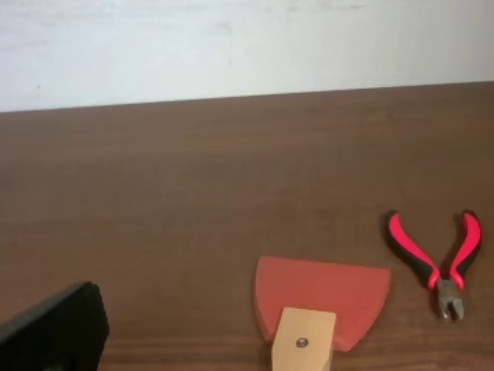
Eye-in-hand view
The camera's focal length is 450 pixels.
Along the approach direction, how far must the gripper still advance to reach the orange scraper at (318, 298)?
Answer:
about 16.1 centimeters
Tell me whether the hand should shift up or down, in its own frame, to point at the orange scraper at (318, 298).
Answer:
down
